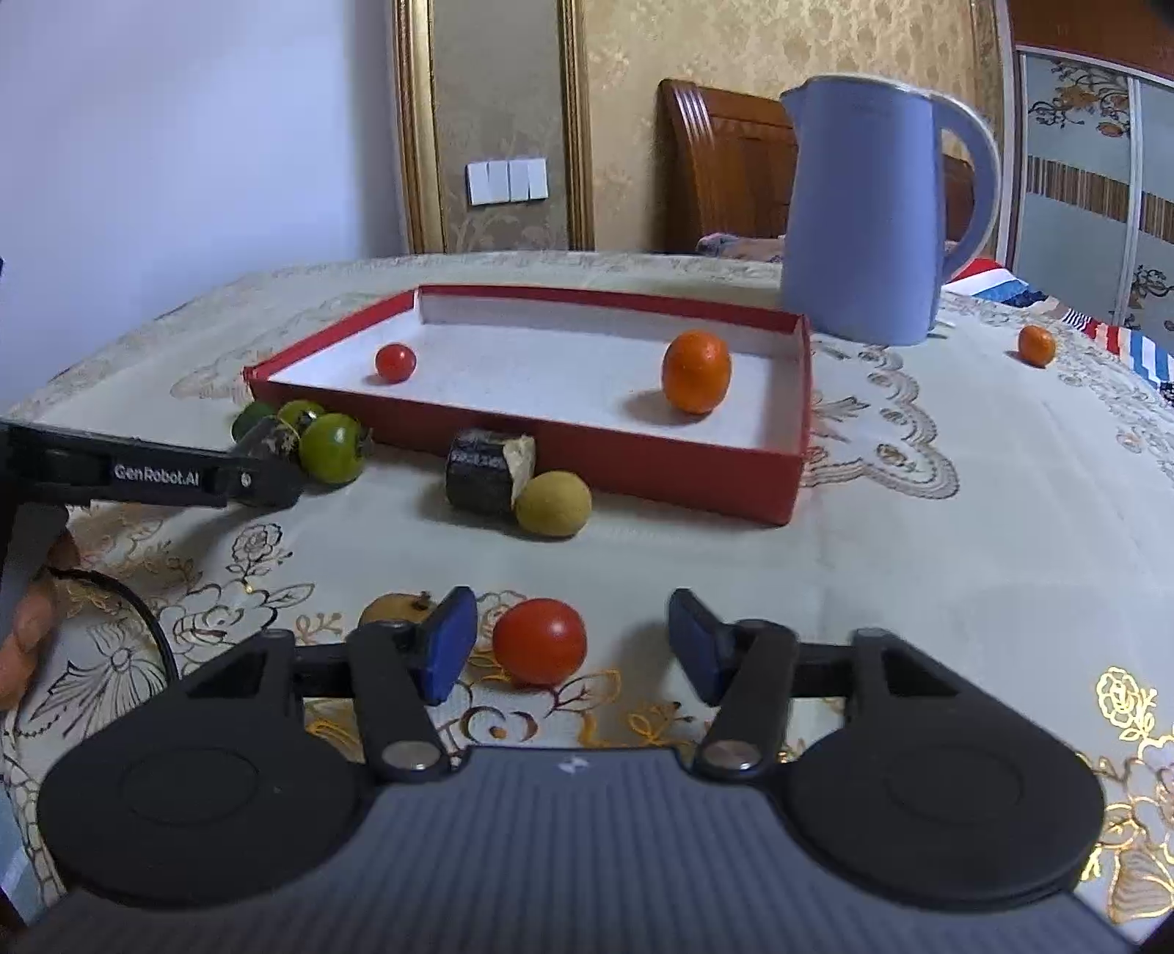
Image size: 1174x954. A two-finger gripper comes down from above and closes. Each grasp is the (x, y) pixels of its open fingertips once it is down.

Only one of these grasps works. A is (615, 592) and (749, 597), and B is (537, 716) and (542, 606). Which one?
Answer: B

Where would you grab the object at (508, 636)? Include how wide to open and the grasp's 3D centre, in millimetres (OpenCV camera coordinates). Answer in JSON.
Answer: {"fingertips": [[469, 644], [614, 664]], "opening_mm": 46, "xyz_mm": [-9, 57, 159]}

